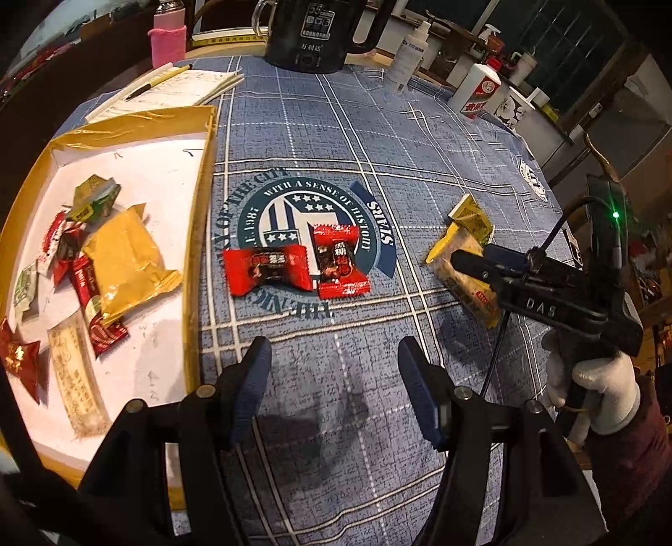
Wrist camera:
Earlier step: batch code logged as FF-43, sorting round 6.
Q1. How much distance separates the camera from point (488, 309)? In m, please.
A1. 0.205 metres

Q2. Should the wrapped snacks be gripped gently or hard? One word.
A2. Gently

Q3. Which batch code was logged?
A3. The batch code logged was FF-43.

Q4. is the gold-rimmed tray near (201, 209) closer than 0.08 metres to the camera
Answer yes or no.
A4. no

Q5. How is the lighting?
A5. The table is lit well enough to see the snacks, while the background is dimmer.

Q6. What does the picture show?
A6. Wrapped snacks lie in a shallow box and on a blue patterned tablecloth, with black gripper fingers in front and a gloved hand and another black gripper device at the right.

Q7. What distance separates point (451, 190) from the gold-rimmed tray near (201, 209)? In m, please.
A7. 0.286 metres

